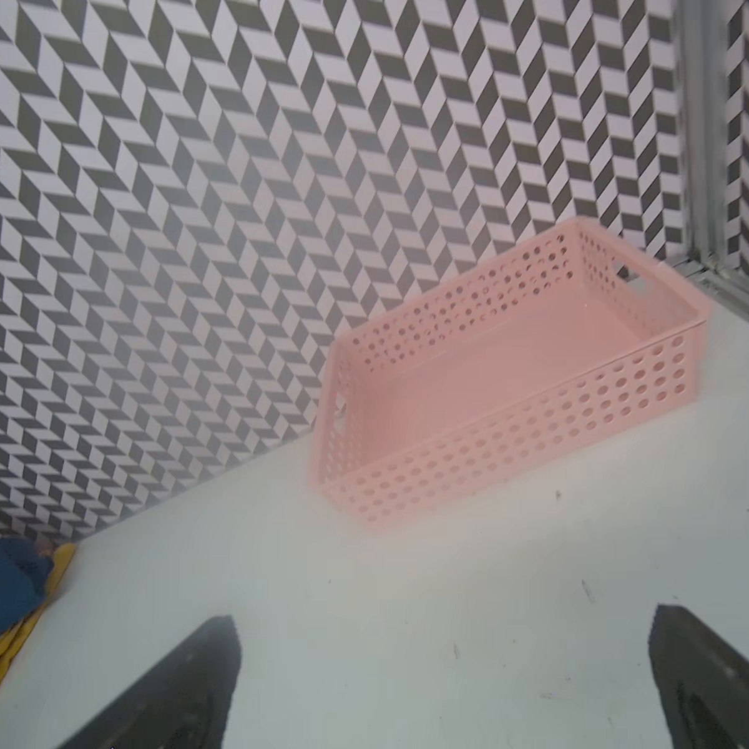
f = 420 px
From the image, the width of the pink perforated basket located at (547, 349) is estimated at 327 millimetres.
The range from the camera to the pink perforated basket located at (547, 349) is 454 millimetres.
